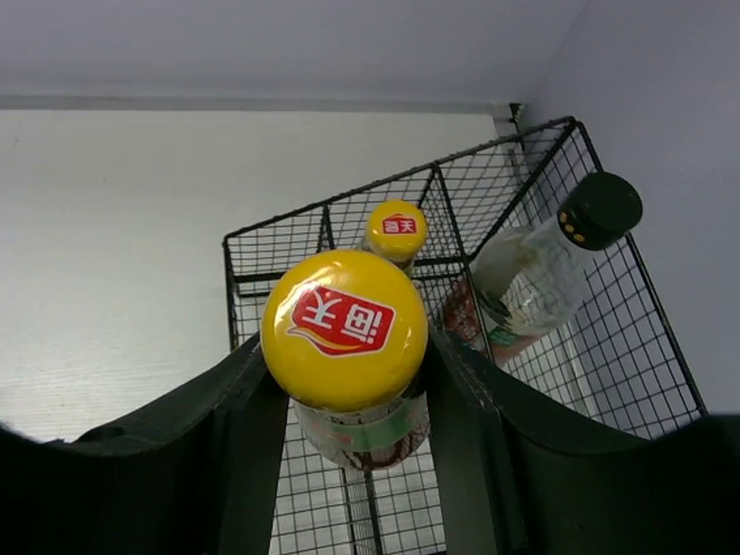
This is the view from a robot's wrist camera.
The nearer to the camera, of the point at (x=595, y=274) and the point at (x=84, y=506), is the point at (x=84, y=506).
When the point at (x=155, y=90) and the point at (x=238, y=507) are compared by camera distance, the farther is the point at (x=155, y=90).
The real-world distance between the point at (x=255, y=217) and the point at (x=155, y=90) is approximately 20.1 cm.
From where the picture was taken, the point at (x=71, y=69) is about 52.9 cm away.
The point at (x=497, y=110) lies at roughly 64.5 cm from the camera.
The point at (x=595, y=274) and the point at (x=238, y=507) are 52.3 cm apart.
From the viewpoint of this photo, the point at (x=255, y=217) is 51.7 cm away.
